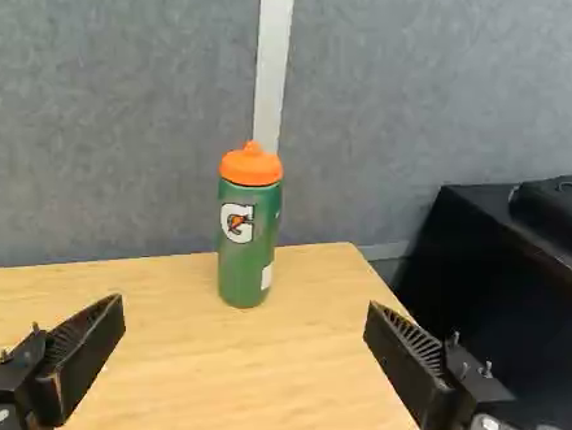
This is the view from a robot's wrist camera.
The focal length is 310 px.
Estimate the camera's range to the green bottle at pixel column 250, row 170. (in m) It's roughly 0.331 m from the lens.
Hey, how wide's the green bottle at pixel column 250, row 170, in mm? roughly 69 mm
